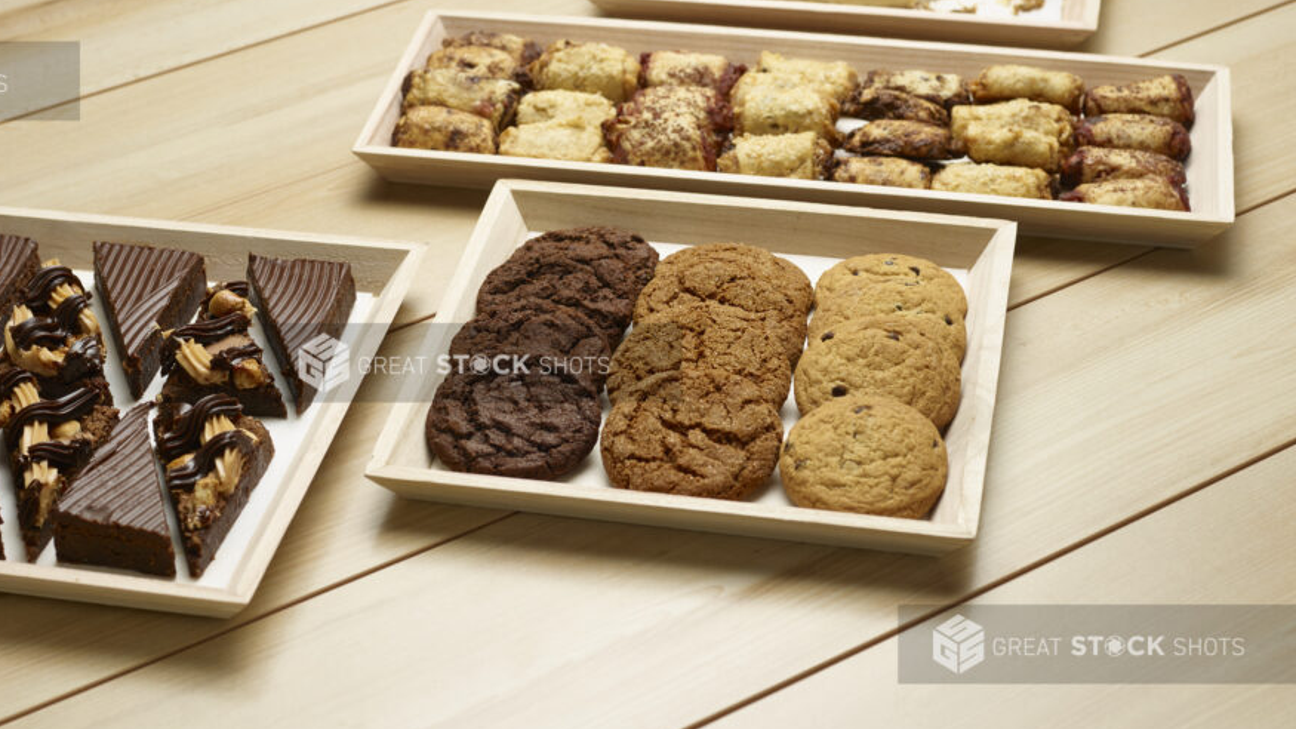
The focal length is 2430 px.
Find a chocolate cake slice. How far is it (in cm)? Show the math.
Location: (209, 467)
Edges: (197, 577), (214, 393)
Span in pixels = √((214 − 197)² + (577 − 393)²) = 185 px
Physical span ≈ 8.1 cm
Depth = focal length × physical span ÷ span in pixels = 2430 × 8.1 ÷ 185 = 106.4 cm
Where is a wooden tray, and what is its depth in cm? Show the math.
Location: (803, 190)
Edges: (379, 97), (1228, 156)
Span in pixels = √((1228 − 379)² + (156 − 97)²) = 851 px
Physical span ≈ 43.6 cm
Depth = focal length × physical span ÷ span in pixels = 2430 × 43.6 ÷ 851 = 124.5 cm
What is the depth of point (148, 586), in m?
1.028
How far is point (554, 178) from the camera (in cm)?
124.4
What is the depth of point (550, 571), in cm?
105.6
